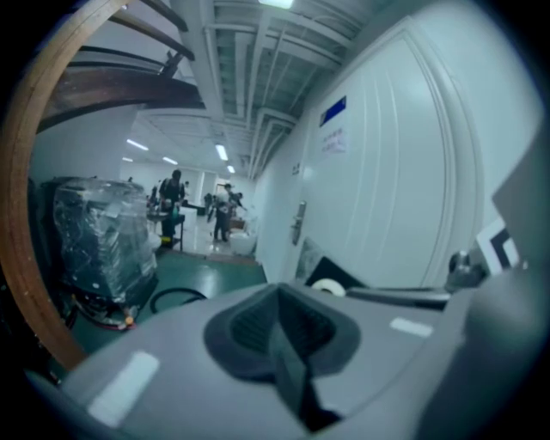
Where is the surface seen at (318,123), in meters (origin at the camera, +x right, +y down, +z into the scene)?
(0.332, -0.771, 0.860)

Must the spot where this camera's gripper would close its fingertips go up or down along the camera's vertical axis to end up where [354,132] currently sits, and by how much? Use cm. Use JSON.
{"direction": "up", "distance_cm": 48.7}

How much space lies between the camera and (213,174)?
4770mm

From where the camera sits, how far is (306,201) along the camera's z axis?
36.06 inches

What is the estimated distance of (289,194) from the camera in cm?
136.0

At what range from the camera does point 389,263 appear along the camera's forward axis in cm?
31.7

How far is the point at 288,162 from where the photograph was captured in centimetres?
157.6

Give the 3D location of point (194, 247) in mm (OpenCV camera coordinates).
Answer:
(-1936, 652, 2745)

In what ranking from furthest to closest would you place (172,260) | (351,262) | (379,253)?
(172,260) > (351,262) > (379,253)

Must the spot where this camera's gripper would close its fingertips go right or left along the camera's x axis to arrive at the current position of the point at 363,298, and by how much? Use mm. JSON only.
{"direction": "right", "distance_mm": 74}

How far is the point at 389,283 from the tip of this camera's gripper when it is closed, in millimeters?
414

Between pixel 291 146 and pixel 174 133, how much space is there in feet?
10.780

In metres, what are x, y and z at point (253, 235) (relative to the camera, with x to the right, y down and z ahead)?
(-0.584, 0.366, 3.199)

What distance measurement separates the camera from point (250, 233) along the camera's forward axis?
10.725 feet

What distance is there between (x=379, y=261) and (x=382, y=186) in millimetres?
262

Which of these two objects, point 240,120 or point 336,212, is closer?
point 336,212

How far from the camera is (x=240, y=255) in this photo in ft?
9.765

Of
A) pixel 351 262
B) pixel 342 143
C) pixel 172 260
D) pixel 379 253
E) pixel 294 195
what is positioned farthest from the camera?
pixel 172 260

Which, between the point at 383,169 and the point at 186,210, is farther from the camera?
the point at 186,210

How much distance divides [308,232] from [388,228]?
0.517 metres

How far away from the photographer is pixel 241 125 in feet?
6.199

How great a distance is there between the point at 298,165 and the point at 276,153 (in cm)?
157.4

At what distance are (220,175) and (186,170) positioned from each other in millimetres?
1529

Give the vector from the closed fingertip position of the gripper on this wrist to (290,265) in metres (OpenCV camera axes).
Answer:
(0.101, 0.313, 0.896)

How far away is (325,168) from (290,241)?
63.4 cm

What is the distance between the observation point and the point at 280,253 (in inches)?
52.08

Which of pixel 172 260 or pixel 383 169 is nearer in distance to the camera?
pixel 383 169
